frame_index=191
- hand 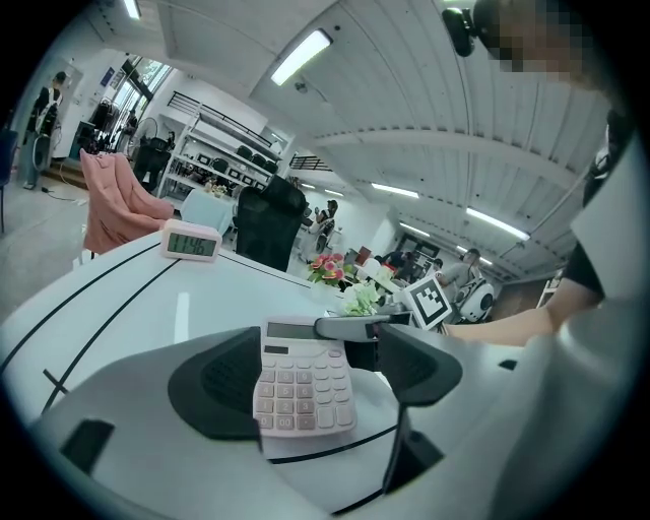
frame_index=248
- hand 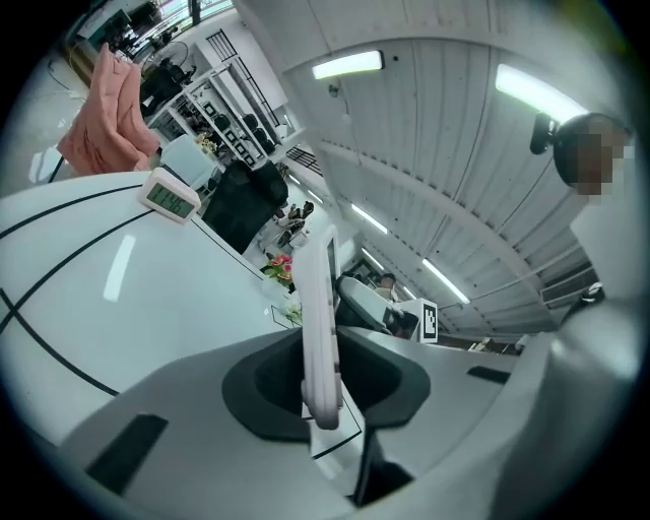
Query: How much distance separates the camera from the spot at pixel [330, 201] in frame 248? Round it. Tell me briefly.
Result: Somewhere near 4.7 meters.
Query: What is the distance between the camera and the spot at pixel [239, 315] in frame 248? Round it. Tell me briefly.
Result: It's 0.3 meters away.
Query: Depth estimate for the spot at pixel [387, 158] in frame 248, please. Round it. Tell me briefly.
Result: Somewhere near 2.2 meters.
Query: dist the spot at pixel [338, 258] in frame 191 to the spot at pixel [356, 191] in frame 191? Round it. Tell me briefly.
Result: 4.7 meters or so.
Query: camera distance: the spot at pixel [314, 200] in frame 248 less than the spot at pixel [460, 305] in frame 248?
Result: no
